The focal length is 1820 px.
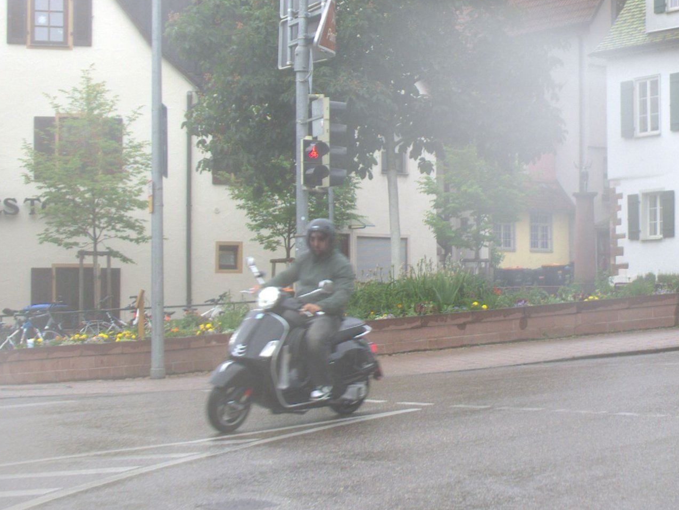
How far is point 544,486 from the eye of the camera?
10.1 meters

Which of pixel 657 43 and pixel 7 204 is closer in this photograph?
pixel 7 204

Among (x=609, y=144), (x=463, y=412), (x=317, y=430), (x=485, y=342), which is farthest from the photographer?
(x=609, y=144)

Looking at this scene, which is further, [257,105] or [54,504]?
[257,105]

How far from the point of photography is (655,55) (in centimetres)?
5286

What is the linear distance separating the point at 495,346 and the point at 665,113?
98.4ft

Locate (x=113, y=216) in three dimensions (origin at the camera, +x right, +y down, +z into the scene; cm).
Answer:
(-469, -79, 3784)

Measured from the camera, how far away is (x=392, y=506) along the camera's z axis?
959 cm

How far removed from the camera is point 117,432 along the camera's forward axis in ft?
47.7

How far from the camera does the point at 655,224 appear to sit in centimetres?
5267

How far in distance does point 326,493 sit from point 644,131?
144 feet

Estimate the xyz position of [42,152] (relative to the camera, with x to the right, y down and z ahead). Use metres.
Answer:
(-6.51, -2.23, 40.09)

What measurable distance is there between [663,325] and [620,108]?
124 feet

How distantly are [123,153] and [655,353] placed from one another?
63.4 feet

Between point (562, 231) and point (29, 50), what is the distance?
2613 cm

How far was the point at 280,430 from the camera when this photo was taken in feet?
46.7

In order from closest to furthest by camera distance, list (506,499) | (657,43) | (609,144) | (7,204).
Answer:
(506,499) < (7,204) < (657,43) < (609,144)

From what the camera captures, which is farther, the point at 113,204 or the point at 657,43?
the point at 657,43

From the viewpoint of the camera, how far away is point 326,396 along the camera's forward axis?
14491 mm

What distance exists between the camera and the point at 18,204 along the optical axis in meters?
39.9

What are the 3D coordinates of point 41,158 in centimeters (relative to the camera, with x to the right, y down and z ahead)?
(-652, -211, 4004)

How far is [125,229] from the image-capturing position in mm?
40382

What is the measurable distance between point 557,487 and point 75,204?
1093 inches
